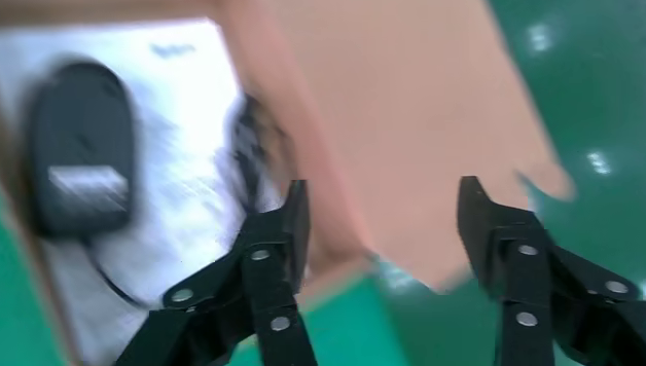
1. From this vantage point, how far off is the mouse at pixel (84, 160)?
That's 28.1 cm.
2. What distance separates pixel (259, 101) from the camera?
35.8 cm or so.
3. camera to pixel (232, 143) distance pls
That's 35.0 cm.
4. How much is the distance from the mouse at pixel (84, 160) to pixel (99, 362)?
Roughly 11.9 cm in a straight line.
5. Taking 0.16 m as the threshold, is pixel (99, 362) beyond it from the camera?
Yes
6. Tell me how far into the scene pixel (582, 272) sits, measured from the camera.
Around 10.4 cm.
